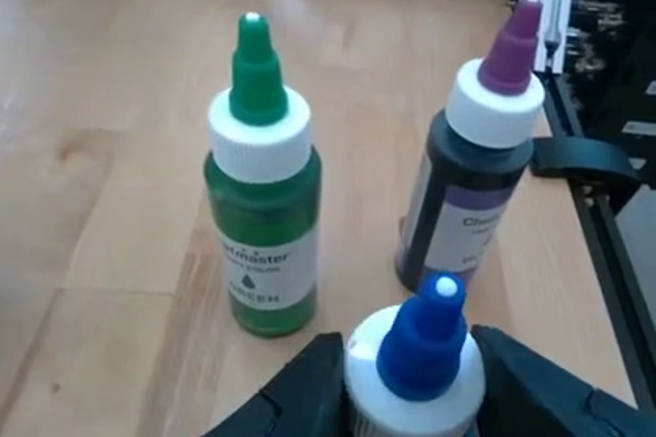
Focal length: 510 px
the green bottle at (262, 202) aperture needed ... 1.4 in
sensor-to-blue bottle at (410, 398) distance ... 3.4 in
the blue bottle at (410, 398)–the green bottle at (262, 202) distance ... 3.1 in
